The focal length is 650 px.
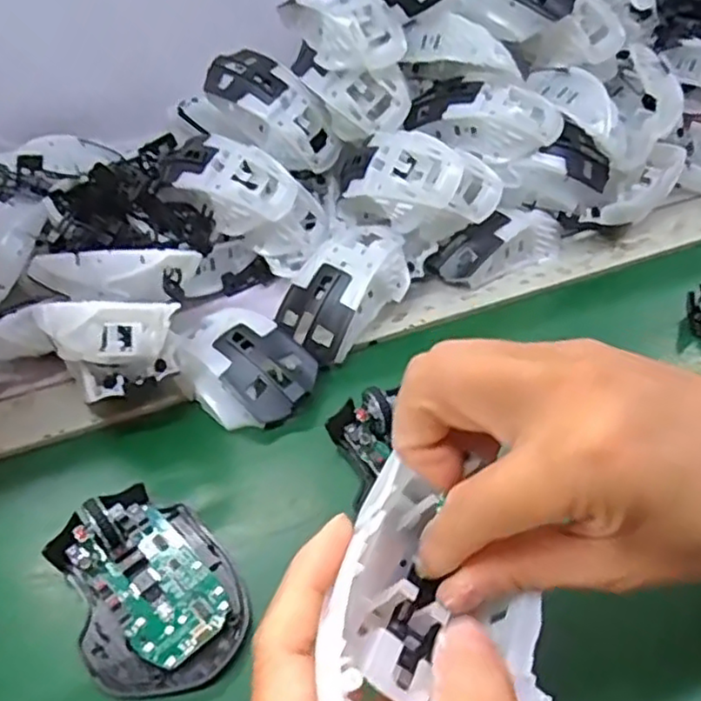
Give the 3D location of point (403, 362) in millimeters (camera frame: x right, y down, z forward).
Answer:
(34, 8, 420)

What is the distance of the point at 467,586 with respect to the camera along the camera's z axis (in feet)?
0.652

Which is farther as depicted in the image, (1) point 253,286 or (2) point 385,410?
(1) point 253,286

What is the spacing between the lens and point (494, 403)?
0.598ft

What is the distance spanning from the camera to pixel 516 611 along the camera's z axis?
0.661ft

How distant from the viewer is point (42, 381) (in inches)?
17.36

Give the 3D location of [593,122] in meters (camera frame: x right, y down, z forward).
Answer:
(0.171, -0.161, 0.460)

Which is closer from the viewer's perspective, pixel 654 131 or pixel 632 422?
pixel 632 422

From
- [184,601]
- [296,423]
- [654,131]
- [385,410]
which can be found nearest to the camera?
[184,601]

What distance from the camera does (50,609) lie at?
0.328 meters

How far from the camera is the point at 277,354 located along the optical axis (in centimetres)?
39.7

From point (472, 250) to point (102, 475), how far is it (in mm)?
284

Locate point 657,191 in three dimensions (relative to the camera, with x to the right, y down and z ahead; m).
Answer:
(0.224, -0.116, 0.477)

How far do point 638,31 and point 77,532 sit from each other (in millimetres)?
563

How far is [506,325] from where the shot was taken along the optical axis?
446 mm

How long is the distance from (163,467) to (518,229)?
291 millimetres

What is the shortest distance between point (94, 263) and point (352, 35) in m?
0.237

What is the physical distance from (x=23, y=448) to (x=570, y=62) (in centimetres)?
47.7

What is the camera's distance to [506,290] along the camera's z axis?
0.467 meters

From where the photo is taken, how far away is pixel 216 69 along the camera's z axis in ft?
1.631

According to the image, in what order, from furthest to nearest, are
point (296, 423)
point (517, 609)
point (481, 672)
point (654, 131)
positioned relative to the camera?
point (654, 131), point (296, 423), point (517, 609), point (481, 672)

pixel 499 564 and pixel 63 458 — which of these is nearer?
pixel 499 564
